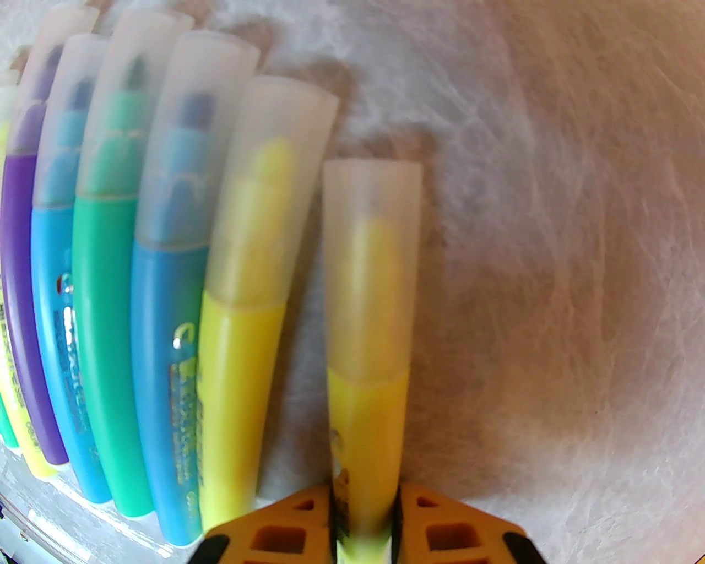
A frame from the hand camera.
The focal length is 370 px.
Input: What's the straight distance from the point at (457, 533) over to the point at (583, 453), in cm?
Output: Straight line: 4.5 cm.
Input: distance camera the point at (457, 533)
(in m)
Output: The point at (457, 533) sits about 0.069 m away.
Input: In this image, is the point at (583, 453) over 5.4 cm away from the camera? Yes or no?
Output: Yes
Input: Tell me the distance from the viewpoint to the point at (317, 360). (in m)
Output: The depth is 0.072 m.
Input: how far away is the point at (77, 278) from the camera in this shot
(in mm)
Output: 54 mm.
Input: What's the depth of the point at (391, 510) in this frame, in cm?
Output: The point at (391, 510) sits about 7.6 cm away.
